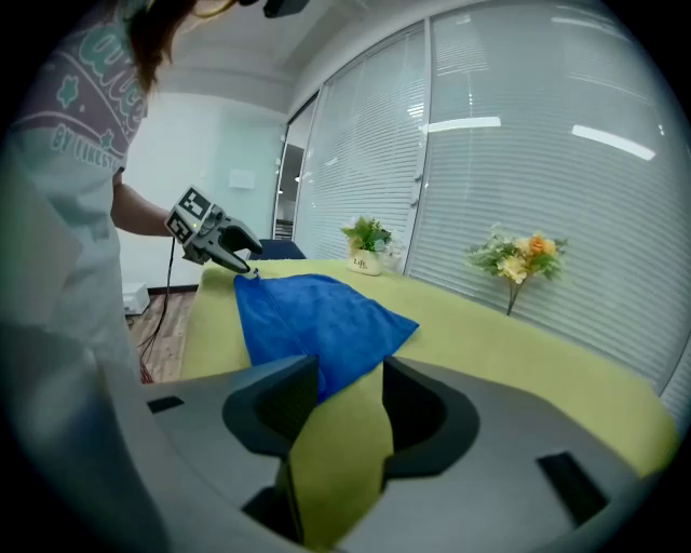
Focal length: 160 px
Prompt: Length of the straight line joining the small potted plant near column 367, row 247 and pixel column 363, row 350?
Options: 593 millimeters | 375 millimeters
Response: 375 millimeters

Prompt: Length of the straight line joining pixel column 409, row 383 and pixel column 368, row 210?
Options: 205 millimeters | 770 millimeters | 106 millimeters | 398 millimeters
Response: 770 millimeters

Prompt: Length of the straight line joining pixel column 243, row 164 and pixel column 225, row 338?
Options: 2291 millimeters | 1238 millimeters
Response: 2291 millimeters

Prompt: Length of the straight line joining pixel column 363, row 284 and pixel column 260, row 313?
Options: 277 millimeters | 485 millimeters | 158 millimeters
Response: 277 millimeters

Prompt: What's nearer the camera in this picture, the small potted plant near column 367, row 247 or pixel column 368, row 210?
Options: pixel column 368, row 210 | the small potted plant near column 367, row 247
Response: the small potted plant near column 367, row 247

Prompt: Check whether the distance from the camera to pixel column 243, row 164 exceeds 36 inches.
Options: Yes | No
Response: Yes

